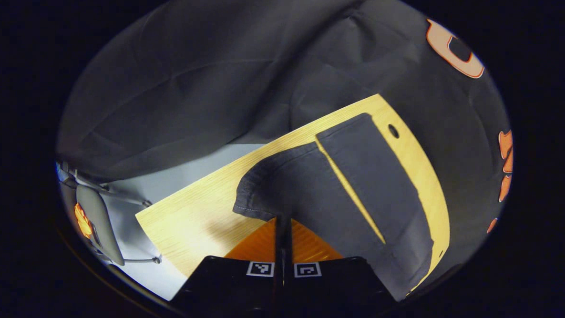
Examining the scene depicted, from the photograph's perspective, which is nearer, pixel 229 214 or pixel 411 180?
pixel 229 214

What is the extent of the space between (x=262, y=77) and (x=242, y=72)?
0.279 ft

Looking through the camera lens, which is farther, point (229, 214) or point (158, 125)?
point (158, 125)

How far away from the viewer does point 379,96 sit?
1.521 ft

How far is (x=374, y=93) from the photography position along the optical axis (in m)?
0.519

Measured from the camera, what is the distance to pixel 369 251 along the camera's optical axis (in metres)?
0.228

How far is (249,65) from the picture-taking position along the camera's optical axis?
0.398 metres

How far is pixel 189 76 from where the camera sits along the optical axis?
1.145 feet

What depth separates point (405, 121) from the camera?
460 mm

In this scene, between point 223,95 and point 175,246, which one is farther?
point 223,95

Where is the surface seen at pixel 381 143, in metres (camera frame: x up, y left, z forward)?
(0.045, -0.260, 0.341)

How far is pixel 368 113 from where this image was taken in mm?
367

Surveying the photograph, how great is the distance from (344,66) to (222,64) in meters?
0.498

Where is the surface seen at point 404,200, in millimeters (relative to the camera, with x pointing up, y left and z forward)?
(-123, -320, 292)

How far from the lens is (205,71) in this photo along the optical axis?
358 mm

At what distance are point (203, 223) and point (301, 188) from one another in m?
0.177

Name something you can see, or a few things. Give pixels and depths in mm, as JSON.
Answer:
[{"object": "dark jeans", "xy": [360, 183], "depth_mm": 286}]

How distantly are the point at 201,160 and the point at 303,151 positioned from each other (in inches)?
35.08
